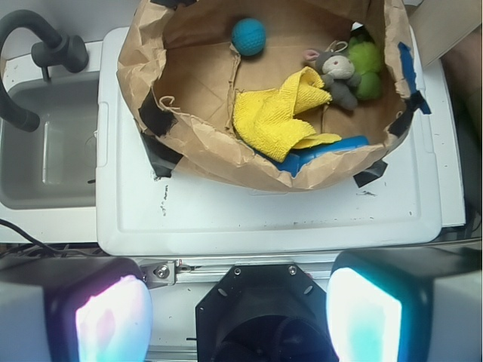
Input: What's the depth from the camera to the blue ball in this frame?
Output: 26.8 centimeters.
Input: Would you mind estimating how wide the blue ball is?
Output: 3.9 centimeters.
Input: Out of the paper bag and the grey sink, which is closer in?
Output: The paper bag.
